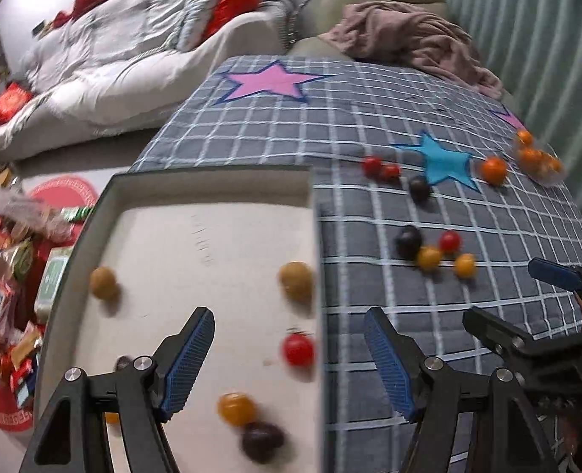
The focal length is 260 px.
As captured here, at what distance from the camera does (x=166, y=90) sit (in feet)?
2.819

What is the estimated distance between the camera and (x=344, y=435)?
5.19 inches

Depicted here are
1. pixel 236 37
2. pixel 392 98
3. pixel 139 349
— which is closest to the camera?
pixel 139 349

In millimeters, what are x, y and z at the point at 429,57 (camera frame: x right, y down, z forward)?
(506, -659, 691)

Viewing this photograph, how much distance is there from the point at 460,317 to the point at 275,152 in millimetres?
253

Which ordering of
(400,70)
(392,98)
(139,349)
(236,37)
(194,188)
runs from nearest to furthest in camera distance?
(139,349), (194,188), (392,98), (400,70), (236,37)

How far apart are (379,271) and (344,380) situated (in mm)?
92

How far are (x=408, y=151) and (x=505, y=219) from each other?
0.152 m

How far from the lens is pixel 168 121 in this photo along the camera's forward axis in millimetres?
337

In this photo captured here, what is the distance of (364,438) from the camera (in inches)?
5.11

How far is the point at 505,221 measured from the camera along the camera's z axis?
9.35 inches

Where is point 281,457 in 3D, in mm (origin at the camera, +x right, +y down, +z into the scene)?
(-6, 139, 121)

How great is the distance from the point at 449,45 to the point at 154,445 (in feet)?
3.716

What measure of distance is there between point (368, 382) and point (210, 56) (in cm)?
102.7

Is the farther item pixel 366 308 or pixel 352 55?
pixel 352 55

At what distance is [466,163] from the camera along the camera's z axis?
285 millimetres

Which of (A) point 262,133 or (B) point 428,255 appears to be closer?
(B) point 428,255

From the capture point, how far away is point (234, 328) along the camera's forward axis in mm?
173

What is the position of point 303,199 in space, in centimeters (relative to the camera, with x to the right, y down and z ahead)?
(1.2, -3.4, 24.1)

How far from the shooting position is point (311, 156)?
0.274m

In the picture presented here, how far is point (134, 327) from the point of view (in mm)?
167

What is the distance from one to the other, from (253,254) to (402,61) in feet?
3.229

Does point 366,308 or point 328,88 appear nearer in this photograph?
point 366,308
